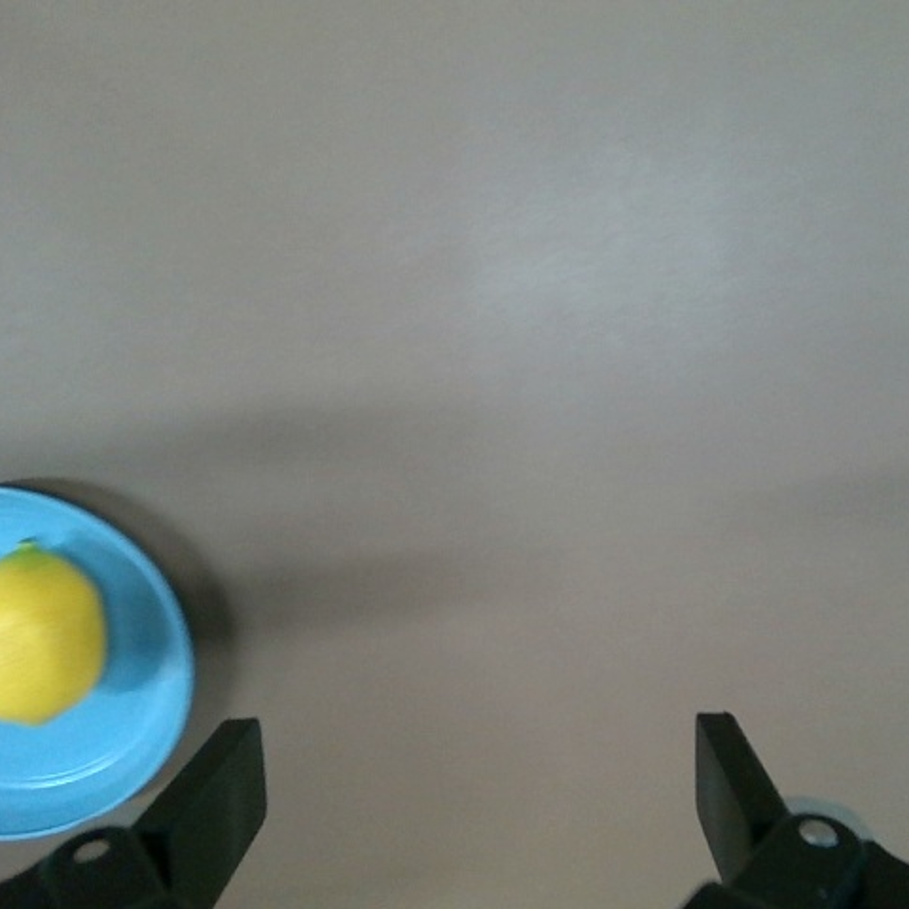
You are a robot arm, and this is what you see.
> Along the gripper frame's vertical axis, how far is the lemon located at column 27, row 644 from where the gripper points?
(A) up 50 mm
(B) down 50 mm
(B) down 50 mm
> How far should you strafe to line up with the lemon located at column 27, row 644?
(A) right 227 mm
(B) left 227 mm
(B) left 227 mm
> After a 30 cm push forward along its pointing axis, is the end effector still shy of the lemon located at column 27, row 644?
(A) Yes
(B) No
(B) No
